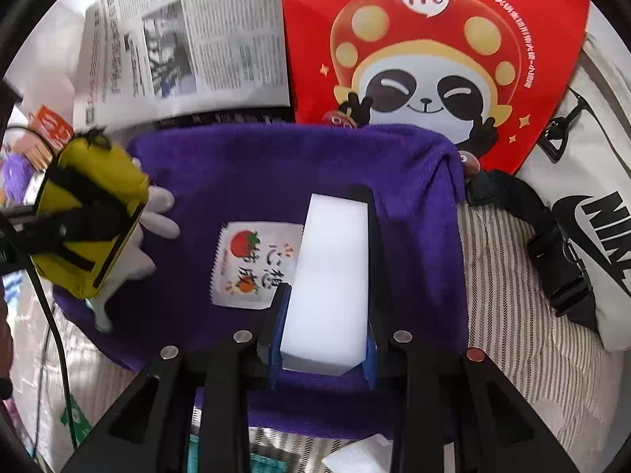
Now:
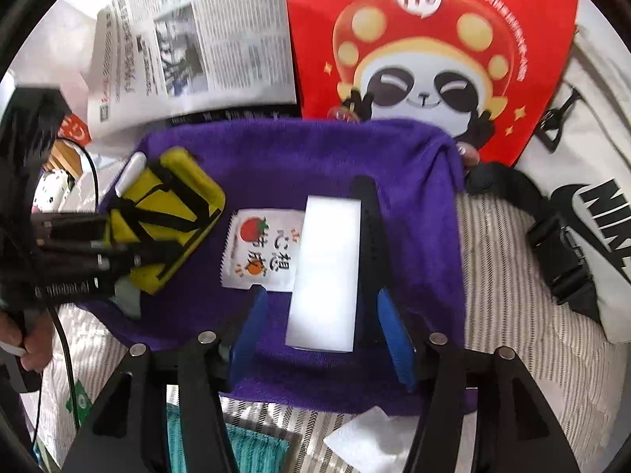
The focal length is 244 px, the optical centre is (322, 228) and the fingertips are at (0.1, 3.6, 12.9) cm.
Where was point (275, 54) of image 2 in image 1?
[268, 54]
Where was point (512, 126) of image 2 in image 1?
[516, 134]
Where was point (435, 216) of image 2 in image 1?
[436, 227]
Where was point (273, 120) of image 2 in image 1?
[265, 124]
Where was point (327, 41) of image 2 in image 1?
[324, 41]
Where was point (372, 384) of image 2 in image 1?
[371, 406]
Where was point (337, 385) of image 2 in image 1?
[335, 409]
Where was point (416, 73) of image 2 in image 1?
[419, 77]
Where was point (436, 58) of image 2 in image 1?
[441, 61]
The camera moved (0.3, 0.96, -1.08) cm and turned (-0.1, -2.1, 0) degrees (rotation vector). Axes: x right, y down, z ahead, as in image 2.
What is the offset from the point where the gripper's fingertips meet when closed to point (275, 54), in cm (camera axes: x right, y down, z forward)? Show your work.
Same point in image 1: (268, 54)
Lens distortion: too large to triangulate
Estimated depth: about 17.2 cm
Right of the camera: about -4.1 cm
Down from the camera: about -15.3 cm
Offset = (right, down, depth) - fingertips = (-4.1, -15.3, 17.2) - (0.1, 3.6, 12.9) = (-4.2, -18.9, 4.3) cm
Would closing now pinch that exact spot? no
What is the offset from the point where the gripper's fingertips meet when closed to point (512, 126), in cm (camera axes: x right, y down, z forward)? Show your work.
Same point in image 1: (516, 134)
Lens distortion: noticeable, but triangulation still works here
Without the rotation = (516, 134) rotated by (0.1, 2.1, 0) degrees = (531, 131)
Disparity in x = 531 - 512 = 19 px
Pixels from centre = 531 - 322 = 209 px
Depth = (focal length * move right - pixels from centre * move ahead) / disparity = (244 * 0.3 - 209 * (-1.08)) / 19 = (73.2 - (-225.72)) / 19 = 298.92 / 19 = 15.7 cm
Right of the camera: about 17.3 cm
Down from the camera: about -9.3 cm
Offset = (right, down, depth) - fingertips = (17.3, -9.3, 15.7) - (0.1, 3.6, 12.9) = (17.2, -12.9, 2.8) cm
Would closing now pinch that exact spot? no
